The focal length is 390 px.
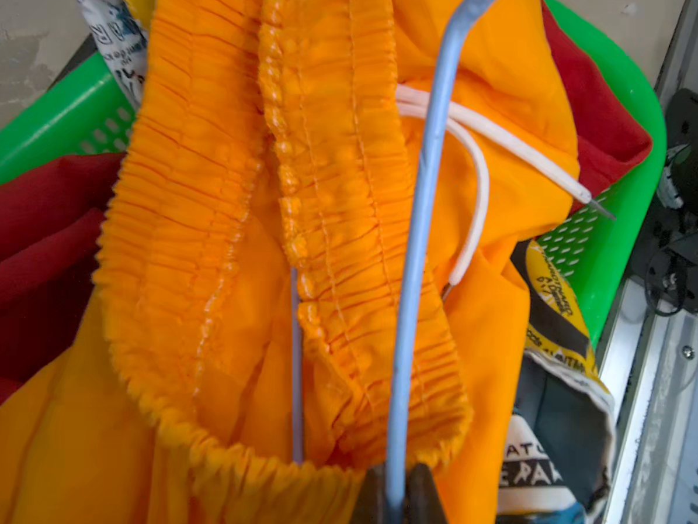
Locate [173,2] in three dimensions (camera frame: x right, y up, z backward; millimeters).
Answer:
(-57, 80, -132)

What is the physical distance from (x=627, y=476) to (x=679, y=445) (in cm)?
4.2

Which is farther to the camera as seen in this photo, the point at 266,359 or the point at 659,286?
the point at 659,286

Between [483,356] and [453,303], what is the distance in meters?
0.02

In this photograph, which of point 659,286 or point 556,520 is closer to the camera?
point 556,520

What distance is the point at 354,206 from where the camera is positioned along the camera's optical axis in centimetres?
11.7

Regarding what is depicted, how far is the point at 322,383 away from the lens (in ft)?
0.39

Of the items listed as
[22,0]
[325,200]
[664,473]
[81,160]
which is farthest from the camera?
[22,0]

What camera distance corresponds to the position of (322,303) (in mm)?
118

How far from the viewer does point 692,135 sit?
290 mm

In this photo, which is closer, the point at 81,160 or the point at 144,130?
the point at 144,130

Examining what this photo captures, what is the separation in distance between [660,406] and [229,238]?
0.30 meters

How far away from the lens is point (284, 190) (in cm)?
12.2

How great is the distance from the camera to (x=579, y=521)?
12.8 centimetres

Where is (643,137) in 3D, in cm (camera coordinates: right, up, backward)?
(15.8, 6.2, -18.6)

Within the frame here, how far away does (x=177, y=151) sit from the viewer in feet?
0.43

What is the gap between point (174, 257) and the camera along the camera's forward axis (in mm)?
130

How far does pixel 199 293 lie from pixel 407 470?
7.8 centimetres

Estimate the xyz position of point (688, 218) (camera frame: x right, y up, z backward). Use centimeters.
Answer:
(26.6, 3.1, -27.3)

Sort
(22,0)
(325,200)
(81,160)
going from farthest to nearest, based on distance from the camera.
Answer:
(22,0) > (81,160) > (325,200)

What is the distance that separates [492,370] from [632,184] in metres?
0.17

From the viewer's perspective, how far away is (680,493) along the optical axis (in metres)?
0.24

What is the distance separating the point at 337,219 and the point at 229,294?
0.138 ft
